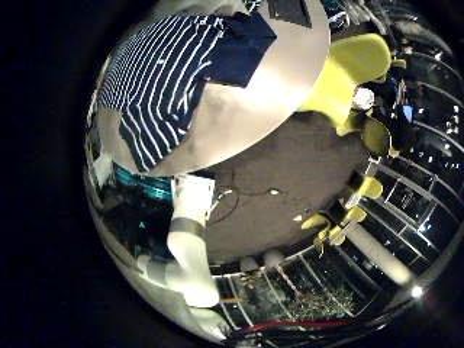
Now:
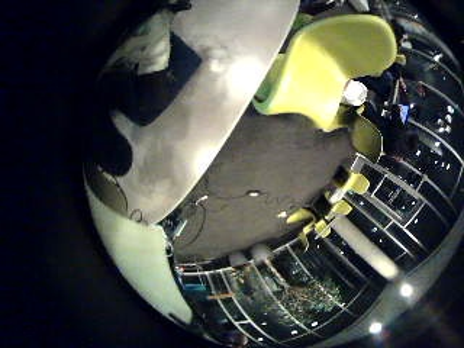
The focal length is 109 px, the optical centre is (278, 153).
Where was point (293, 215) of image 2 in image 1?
[308, 220]
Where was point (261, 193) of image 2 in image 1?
[281, 192]
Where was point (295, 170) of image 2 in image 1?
[312, 171]
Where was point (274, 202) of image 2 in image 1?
[292, 202]
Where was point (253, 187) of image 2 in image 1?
[273, 185]
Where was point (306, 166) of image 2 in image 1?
[322, 167]
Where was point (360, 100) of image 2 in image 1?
[368, 104]
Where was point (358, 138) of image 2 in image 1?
[370, 138]
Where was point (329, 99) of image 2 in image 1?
[342, 104]
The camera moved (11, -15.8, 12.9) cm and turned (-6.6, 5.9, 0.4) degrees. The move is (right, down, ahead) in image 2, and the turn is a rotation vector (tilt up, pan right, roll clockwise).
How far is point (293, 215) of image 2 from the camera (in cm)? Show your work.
Same point in image 1: (308, 220)
Lens distortion: too large to triangulate
Estimated depth ≈ 225.8 cm
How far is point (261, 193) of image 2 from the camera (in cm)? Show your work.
Same point in image 1: (281, 192)
Lens distortion: small
Without the rotation = (281, 192) rotated by (6.6, -5.9, -0.4) degrees = (270, 178)
Shift in y = 178 - 193 = -15 px
Pixels from centre = 178 - 153 = 25 px
Depth = (focal length × move down - pixels from centre × move ahead) / shift = (109 × (-15.8) - 25 × 12.9) / (-15) = (-1722.2 - 322.5) / (-15) = -2044.7 / (-15) = 136.3 cm
